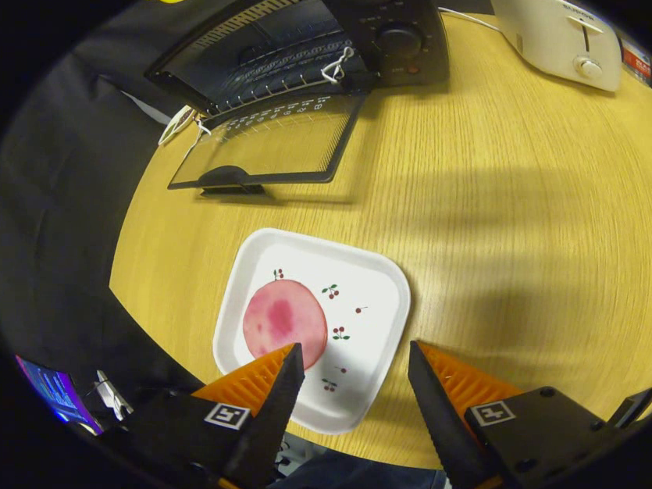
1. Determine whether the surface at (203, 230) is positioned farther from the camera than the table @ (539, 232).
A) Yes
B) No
A
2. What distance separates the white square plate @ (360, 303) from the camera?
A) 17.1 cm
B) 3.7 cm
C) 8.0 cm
A
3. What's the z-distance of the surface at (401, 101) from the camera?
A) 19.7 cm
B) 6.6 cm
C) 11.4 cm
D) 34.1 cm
A
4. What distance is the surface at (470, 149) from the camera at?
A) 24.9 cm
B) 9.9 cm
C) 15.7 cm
C
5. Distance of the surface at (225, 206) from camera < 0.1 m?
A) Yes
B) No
B
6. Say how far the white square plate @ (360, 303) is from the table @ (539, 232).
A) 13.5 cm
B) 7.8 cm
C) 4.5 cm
A
